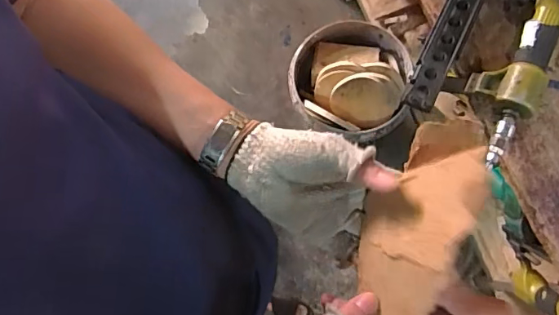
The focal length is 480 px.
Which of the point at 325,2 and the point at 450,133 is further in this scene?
the point at 325,2

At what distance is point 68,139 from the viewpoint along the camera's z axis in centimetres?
28.7

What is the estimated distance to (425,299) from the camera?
32.6cm

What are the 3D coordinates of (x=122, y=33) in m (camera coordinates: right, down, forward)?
(-0.132, -0.104, 0.402)

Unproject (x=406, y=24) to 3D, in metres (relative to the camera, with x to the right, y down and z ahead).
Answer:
(0.321, -0.337, 1.169)

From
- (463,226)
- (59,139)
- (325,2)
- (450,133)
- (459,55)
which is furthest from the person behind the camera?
(325,2)

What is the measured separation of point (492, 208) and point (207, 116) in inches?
36.64

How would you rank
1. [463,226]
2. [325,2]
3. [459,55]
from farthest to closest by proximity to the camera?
[325,2] → [459,55] → [463,226]

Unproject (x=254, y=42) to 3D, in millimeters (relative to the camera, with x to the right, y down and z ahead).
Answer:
(-76, -353, 1438)

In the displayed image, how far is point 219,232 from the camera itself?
0.421 metres

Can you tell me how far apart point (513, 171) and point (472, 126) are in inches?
10.97

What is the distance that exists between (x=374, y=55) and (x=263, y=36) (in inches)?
16.79

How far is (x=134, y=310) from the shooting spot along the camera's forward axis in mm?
309

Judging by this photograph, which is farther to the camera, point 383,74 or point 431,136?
point 383,74

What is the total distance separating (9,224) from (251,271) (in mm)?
268

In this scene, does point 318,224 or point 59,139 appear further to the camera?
point 318,224

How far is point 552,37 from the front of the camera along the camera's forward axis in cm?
59.7

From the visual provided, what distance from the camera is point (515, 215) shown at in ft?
2.310

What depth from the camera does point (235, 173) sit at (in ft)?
1.298

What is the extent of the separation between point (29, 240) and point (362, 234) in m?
0.236

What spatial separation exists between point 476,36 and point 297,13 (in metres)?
0.864

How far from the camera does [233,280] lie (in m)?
0.429

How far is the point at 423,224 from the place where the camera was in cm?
33.7
